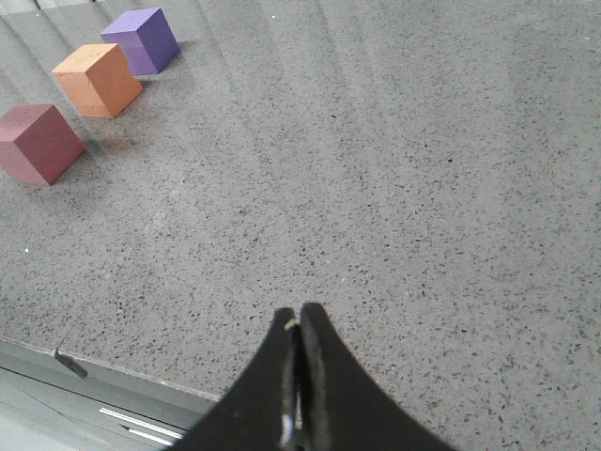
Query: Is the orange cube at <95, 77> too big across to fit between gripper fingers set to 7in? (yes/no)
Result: No.
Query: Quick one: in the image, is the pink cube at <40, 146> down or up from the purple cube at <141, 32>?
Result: Down.
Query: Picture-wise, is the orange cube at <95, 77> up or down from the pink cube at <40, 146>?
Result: Up.
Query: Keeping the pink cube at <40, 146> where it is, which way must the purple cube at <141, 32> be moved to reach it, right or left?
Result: Left.
